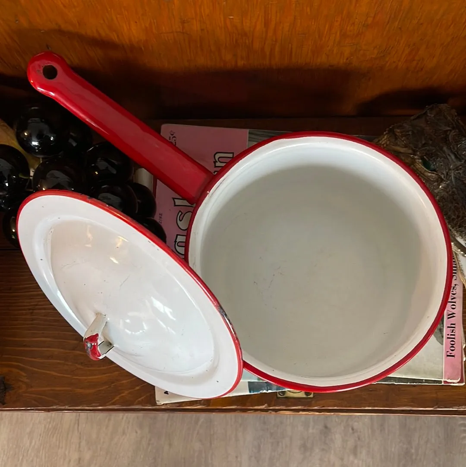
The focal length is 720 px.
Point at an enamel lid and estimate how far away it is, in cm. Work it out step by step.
Position in the image: (129, 294)
Edge pixels: (24, 201), (234, 388)
Apparent size = sqrt((234 - 24)^2 + (388 - 201)^2) = 281 px
True size ≈ 19.6 cm
Depth = focal length * true size / apparent size = 720 * 19.6 / 281 = 50.2 cm
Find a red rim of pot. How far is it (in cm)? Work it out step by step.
Position in the image: (440, 220)
Edge pixels: (280, 137), (397, 368)
Apparent size = sqrt((397 - 280)^2 + (368 - 137)^2) = 259 px
True size ≈ 19.1 cm
Depth = focal length * true size / apparent size = 720 * 19.1 / 259 = 53.1 cm
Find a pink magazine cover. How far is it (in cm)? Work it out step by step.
Position in the image: (206, 155)
Edge pixels: (166, 243), (215, 128)
Apparent size = sqrt((215 - 166)^2 + (243 - 128)^2) = 125 px
True size ≈ 11.6 cm
Depth = focal length * true size / apparent size = 720 * 11.6 / 125 = 66.8 cm
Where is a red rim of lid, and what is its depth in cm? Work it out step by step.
Position in the image: (162, 247)
Edge pixels: (48, 189), (242, 359)
Apparent size = sqrt((242 - 48)^2 + (359 - 189)^2) = 258 px
True size ≈ 16.5 cm
Depth = focal length * true size / apparent size = 720 * 16.5 / 258 = 46.0 cm
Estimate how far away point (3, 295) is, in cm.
66.0
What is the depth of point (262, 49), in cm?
56.3
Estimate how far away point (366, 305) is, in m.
0.62
